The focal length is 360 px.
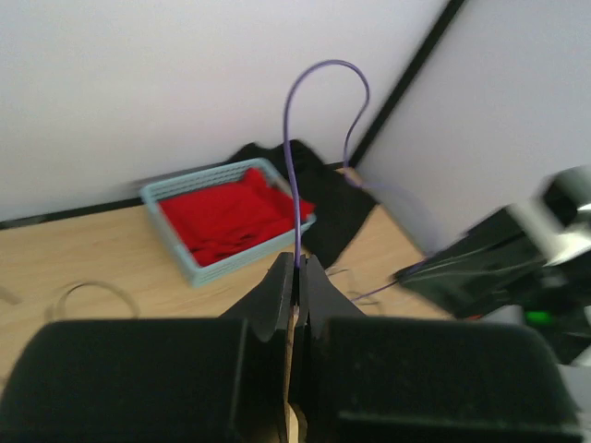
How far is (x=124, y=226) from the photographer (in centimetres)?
70.0

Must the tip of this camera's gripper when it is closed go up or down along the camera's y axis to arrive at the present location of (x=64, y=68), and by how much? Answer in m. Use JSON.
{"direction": "up", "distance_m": 0.233}

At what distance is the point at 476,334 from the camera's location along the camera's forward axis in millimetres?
34

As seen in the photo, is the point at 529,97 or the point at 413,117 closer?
the point at 529,97

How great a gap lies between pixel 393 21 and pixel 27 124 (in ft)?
2.397

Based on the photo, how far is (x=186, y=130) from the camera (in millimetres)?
709

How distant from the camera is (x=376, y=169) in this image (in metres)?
1.116

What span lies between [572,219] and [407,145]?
75.0 centimetres

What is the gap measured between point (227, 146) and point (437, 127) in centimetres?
53.9

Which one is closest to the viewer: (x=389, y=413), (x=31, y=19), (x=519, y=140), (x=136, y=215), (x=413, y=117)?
(x=389, y=413)

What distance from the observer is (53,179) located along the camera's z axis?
62.7 cm

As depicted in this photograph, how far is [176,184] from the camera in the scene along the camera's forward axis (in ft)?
2.377

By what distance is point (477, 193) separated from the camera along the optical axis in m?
0.891

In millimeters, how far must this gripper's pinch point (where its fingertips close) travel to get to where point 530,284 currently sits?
286

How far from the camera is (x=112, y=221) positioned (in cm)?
69.5

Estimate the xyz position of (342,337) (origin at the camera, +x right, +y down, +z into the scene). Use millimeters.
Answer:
(4, 11, 35)

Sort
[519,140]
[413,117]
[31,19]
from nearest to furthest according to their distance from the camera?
[31,19], [519,140], [413,117]

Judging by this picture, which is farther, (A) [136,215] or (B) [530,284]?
(A) [136,215]

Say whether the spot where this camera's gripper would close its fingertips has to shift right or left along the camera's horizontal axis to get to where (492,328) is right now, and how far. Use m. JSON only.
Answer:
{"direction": "right", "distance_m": 0.025}

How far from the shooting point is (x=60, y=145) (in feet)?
1.926

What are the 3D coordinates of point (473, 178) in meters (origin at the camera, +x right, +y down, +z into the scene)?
(0.440, -0.109, 0.893)

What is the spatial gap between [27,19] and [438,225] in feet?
3.111

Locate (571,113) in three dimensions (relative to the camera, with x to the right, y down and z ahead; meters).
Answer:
(0.548, -0.216, 0.713)

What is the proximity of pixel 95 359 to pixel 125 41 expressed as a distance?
0.604 meters

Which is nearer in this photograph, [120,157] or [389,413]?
[389,413]

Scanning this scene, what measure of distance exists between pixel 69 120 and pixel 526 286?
2.137 ft

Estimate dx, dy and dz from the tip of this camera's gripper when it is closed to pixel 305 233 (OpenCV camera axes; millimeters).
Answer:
(27, 8, 675)
